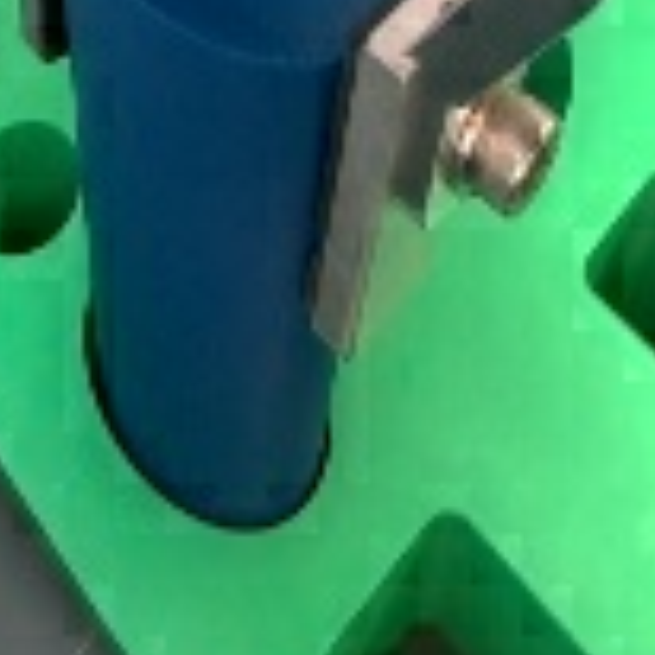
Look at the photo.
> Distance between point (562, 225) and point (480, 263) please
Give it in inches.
0.7in
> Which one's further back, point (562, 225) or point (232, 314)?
Point (562, 225)
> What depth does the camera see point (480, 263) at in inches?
7.8in
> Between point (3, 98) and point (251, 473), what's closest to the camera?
Point (251, 473)
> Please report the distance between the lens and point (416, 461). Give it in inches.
7.2in
